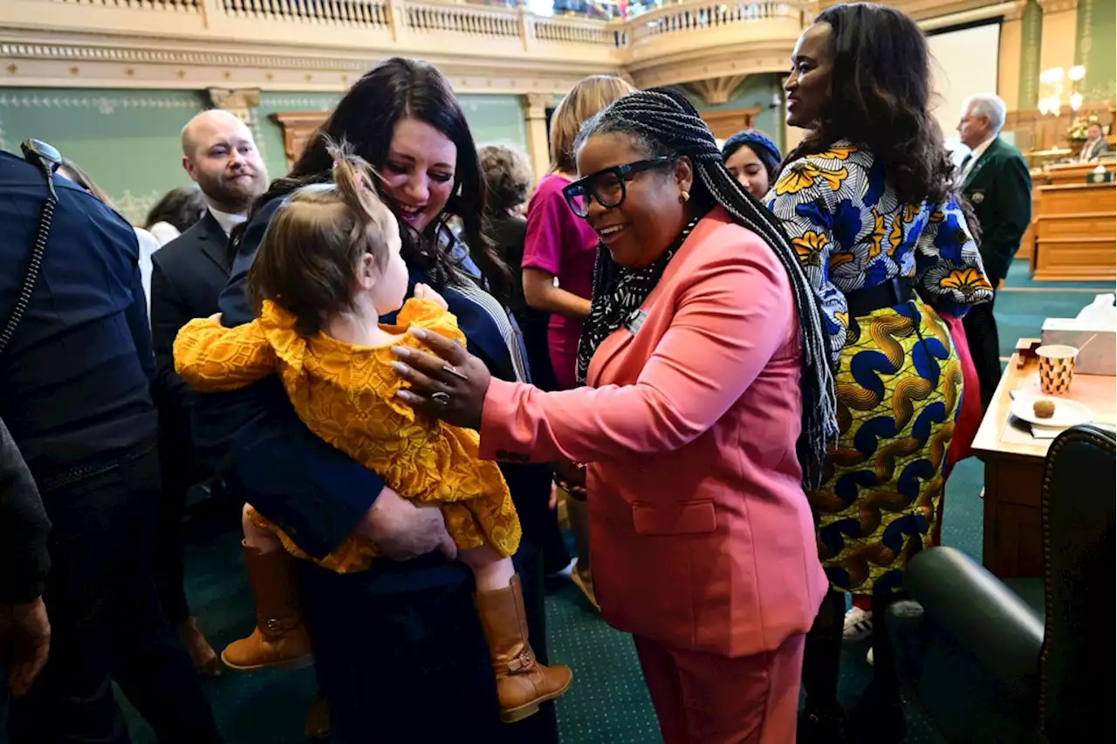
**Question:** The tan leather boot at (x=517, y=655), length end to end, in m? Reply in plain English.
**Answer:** It's about 0.19 m long.

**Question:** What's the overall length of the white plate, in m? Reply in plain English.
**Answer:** Approximately 0.17 m.

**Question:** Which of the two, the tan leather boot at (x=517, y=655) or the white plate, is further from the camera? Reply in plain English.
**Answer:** The white plate, by depth.

